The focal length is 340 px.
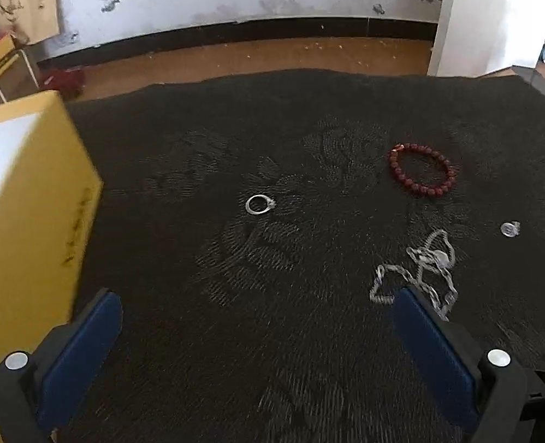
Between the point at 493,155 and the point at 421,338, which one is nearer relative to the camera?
the point at 421,338

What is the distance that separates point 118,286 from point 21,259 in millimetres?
82

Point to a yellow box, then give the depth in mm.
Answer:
(72, 189), 228 mm

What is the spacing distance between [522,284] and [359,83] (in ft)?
0.961

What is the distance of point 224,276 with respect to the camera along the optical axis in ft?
0.773

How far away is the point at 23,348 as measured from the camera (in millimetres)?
149

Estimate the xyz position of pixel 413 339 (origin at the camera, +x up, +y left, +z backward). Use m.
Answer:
(-0.038, -0.045, -0.095)

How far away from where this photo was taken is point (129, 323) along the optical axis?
0.213 meters

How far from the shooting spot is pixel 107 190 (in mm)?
286

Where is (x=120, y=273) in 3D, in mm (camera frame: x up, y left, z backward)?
(-42, 116, -236)

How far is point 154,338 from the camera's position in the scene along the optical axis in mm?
208

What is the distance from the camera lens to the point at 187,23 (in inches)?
50.57

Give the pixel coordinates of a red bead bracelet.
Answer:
[421,170]

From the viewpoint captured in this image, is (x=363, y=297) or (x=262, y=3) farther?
(x=262, y=3)

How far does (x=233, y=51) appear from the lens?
1.340 m

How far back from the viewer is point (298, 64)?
4.105 ft

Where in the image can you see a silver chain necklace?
(428, 271)

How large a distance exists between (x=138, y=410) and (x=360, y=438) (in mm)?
138

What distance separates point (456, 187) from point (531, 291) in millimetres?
121

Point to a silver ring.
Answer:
[259,204]

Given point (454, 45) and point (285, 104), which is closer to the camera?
point (285, 104)
